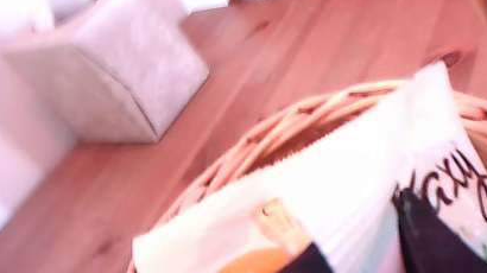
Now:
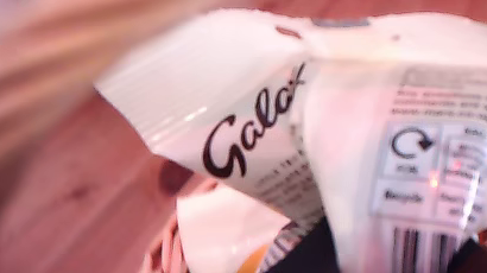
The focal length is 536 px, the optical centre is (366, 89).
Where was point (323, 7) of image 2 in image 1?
[312, 14]
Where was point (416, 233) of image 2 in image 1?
moved
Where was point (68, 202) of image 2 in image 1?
[95, 258]
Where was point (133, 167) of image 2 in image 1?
[150, 212]
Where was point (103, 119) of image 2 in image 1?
[121, 171]
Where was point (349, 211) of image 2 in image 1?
moved
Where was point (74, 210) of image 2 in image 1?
[101, 264]
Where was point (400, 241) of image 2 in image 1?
moved
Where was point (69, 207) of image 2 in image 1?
[96, 261]
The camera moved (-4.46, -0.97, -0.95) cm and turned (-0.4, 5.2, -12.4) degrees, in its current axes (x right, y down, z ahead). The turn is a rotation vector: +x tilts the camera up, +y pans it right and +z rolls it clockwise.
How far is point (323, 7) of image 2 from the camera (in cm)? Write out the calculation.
Match in image 1: (312, 14)
Lens distortion: small
Corrected for the turn = (312, 14) rotated by (0.4, -5.2, 12.4) degrees = (281, -6)
Shift in x = 281 - 323 = -42 px
Pixels from centre = 281 - 366 = -85 px
Depth = (focal length * move right - pixels from centre * move ahead) / shift = (536 * (-4.46) - (-85) * (-0.95)) / (-42) = (-2390.56 - 80.75) / (-42) = -2471.31 / (-42) = 58.8 cm
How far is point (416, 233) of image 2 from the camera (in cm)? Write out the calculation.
Match in image 1: it moved, so can't triangulate
Estimated depth ≈ 8.4 cm
